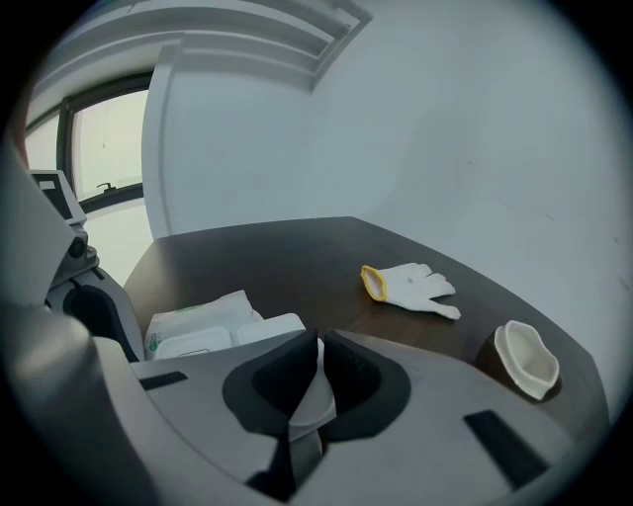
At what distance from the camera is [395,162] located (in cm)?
52.5

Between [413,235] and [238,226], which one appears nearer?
[238,226]

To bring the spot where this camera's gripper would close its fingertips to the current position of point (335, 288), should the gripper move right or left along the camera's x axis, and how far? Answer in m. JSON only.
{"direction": "right", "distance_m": 0.035}

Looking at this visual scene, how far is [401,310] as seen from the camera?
19.9 centimetres

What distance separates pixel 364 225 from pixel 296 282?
0.479m

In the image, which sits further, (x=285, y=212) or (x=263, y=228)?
(x=285, y=212)

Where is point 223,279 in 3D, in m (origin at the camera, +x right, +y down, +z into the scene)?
(-0.165, 0.042, 0.231)

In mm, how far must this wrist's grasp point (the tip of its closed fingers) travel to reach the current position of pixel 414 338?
150

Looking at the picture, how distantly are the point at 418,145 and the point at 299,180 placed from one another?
30.39 inches

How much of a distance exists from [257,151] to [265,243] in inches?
31.04

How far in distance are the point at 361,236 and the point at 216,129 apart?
103.3 cm

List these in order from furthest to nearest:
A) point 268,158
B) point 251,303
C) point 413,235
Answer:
point 268,158 > point 413,235 > point 251,303

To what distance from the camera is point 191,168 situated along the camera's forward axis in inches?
26.39

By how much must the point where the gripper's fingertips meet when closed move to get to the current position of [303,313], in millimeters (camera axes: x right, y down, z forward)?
(-13, 24, 81)

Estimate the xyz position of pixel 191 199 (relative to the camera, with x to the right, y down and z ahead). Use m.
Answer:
(-0.785, -0.344, 0.728)

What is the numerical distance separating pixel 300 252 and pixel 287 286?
4.81 inches

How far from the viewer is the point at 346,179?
0.751 m

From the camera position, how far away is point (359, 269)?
0.299 meters

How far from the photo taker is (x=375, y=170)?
0.607 meters

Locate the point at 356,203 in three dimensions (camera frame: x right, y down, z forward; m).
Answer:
(0.193, -0.264, 0.729)

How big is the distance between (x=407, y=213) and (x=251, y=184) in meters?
0.897

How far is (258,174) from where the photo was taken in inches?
33.56

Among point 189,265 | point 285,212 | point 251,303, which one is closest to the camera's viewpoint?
point 251,303

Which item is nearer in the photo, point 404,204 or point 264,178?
point 404,204

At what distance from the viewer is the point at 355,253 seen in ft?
1.191

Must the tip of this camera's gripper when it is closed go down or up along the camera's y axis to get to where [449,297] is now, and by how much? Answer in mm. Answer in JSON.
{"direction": "down", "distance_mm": 31}

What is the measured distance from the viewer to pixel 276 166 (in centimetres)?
88.3
